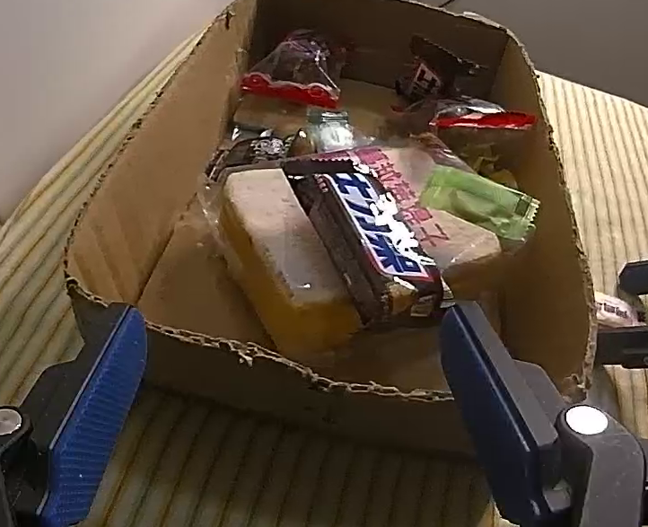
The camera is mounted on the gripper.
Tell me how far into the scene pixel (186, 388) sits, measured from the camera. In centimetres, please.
17.9

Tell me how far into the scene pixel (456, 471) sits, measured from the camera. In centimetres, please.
19.5

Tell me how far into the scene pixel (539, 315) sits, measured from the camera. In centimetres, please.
20.7

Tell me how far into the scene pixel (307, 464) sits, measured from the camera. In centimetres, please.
19.0

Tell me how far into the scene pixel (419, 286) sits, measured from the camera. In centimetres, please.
17.5

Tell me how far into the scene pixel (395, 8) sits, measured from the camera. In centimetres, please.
32.0

